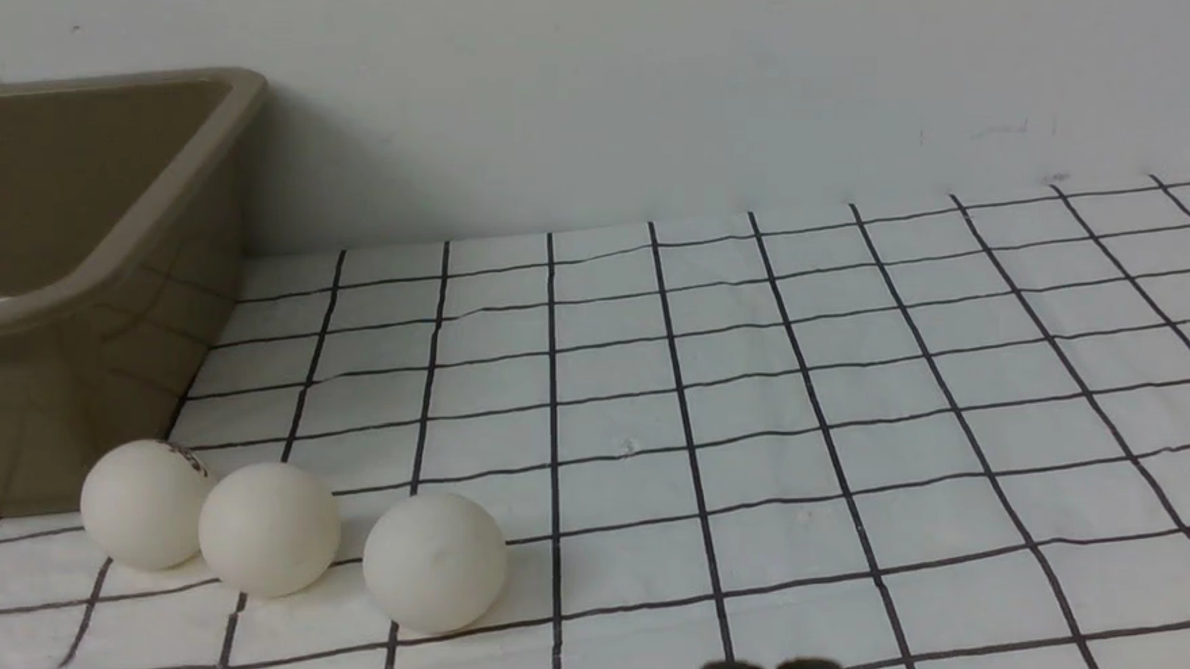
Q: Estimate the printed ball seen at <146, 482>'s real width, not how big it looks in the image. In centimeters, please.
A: 3.6 cm
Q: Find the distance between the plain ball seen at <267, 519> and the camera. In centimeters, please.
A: 36.4 cm
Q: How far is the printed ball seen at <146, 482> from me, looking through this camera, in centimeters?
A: 37.8 cm
